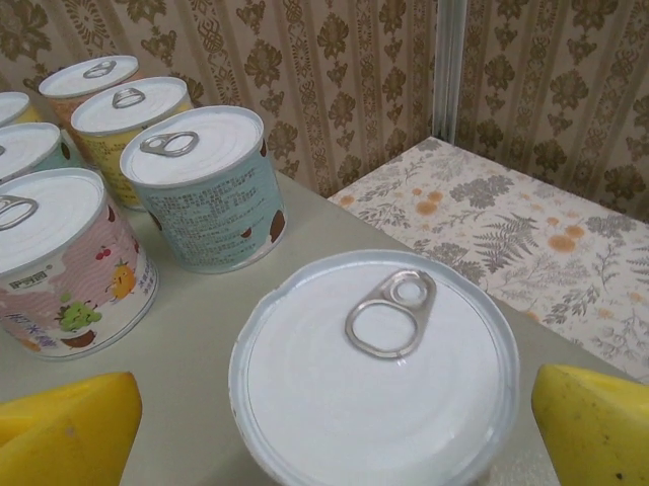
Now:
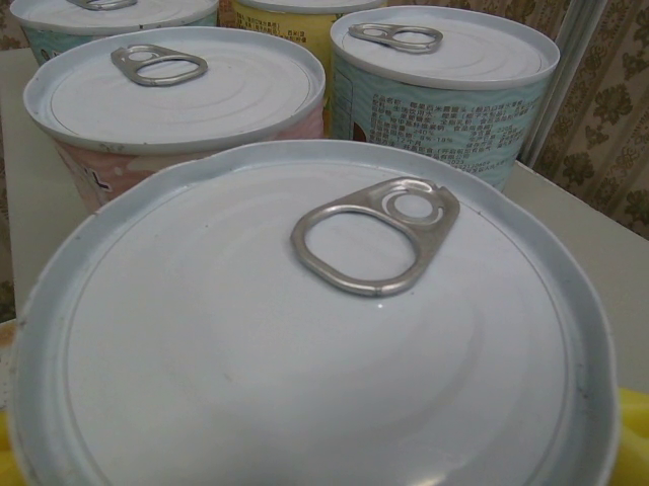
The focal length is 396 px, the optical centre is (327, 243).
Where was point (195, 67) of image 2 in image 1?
[30, 206]
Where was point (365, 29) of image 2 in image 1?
[150, 142]
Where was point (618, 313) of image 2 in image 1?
hidden
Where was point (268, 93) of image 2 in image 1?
[67, 218]
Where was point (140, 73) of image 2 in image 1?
out of view
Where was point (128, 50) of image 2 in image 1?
out of view
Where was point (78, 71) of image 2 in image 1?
out of view
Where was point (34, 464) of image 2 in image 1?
on the gripper
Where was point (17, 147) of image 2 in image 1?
out of view
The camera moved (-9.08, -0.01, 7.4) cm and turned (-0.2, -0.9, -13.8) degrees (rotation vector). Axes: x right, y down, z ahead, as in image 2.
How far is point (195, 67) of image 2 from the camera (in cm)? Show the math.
Match in image 1: (30, 206)
Lens distortion: small
Corrected for the turn = (30, 206) rotated by (0.2, 0.9, 13.8) degrees = (57, 137)
Disparity in x = 57 − 195 = -138 px
Pixels from centre = 57 − 327 = -270 px
Depth = (focal length × move right − pixels from centre × move ahead) ÷ disparity = (396 × (-9.08) − (-270) × 7.4) ÷ (-138) = (-3595.68 − (-1998)) ÷ (-138) = -1597.68 ÷ (-138) = 11.6 cm
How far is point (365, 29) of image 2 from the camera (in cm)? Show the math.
Match in image 1: (150, 142)
Lens distortion: small
Corrected for the turn = (150, 142) rotated by (0.2, 0.9, 13.8) degrees = (186, 103)
Disparity in x = 186 − 365 = -179 px
Pixels from centre = 186 − 327 = -141 px
Depth = (focal length × move right − pixels from centre × move ahead) ÷ disparity = (396 × (-9.08) − (-141) × 7.4) ÷ (-179) = (-3595.68 − (-1043.4)) ÷ (-179) = -2552.28 ÷ (-179) = 14.3 cm
